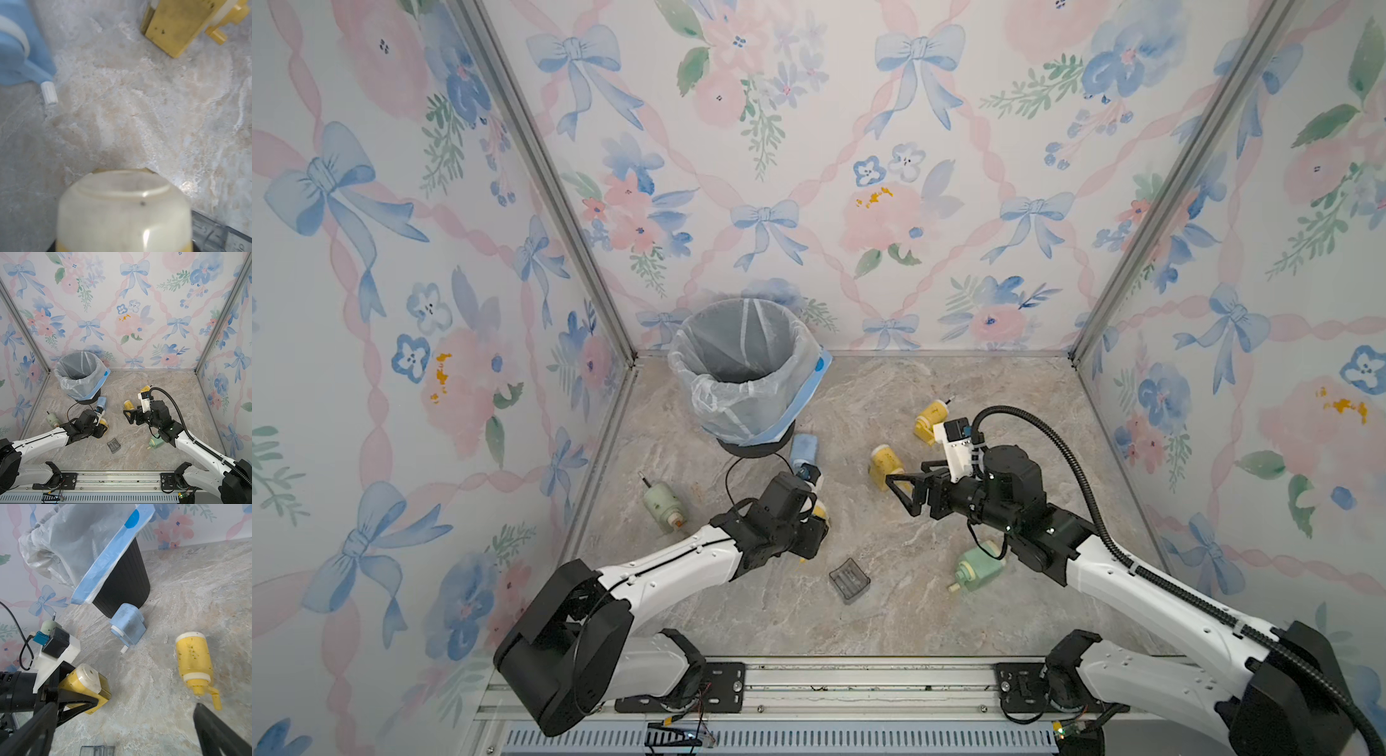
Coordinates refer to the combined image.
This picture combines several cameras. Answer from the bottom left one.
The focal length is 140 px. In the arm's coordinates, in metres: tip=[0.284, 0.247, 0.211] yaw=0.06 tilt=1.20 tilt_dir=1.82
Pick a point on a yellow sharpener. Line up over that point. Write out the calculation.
Yellow sharpener: at (90, 676)
Spot straight below the gripper: (180, 737)
Error right in the image ≈ -0.122 m
Error up in the image ≈ 0.080 m
Image right, in the arm's axes = (cos(yaw), sin(yaw)) = (cos(0.06), sin(0.06)) = (0.998, 0.060)
Image up, in the arm's axes = (-sin(yaw), cos(yaw)) = (-0.060, 0.998)
Move = error right * image right + error up * image up = -0.122 * (0.998, 0.060) + 0.080 * (-0.060, 0.998) = (-0.127, 0.073) m
New position = tip + move = (0.284, 0.247) + (-0.127, 0.073) = (0.157, 0.320) m
Length of the move = sqrt((-0.127)^2 + 0.073^2) = 0.146 m
Already lined up (within 0.02 m)? 0.146 >= 0.02, so no
